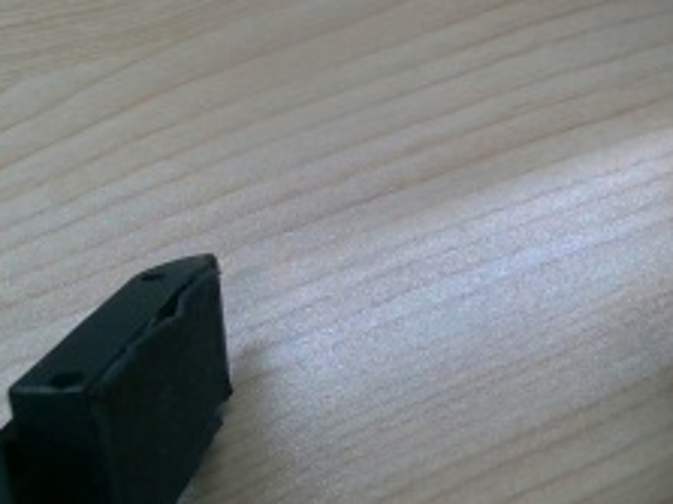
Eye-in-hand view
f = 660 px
pixel column 67, row 242 z-depth: 123 mm
depth of pixel column 297, row 158: 127 mm
camera-to-pixel column 155, row 22 distance: 149 mm
farthest of pixel column 119, row 167 and pixel column 179, row 285: Pixel column 119, row 167
pixel column 37, row 152 depth (from camera): 133 mm
depth of pixel column 233, row 61: 141 mm
3D distance between pixel column 37, row 152 and pixel column 119, row 167: 17 mm
